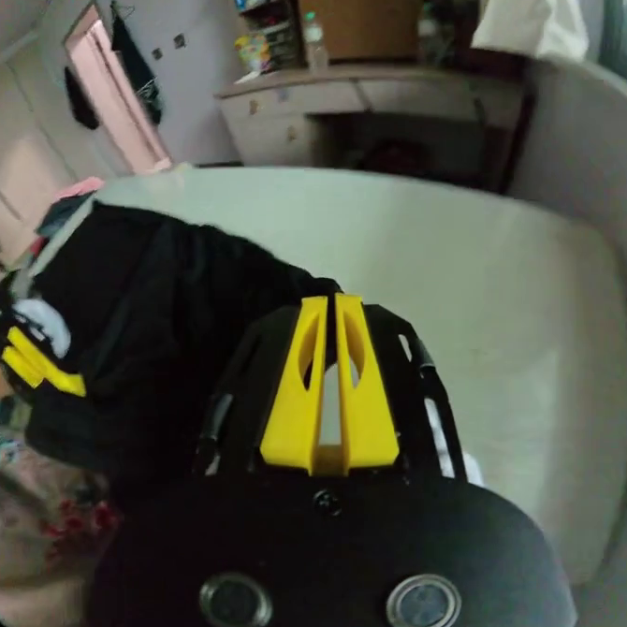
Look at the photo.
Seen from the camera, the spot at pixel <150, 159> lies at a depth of 2532 mm.
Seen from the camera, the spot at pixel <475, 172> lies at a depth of 1333 mm.
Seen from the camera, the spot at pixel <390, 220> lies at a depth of 338 mm.
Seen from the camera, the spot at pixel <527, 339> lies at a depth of 218 mm.
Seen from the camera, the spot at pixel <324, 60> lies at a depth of 877 mm.
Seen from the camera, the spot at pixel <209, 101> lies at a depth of 1669 mm.
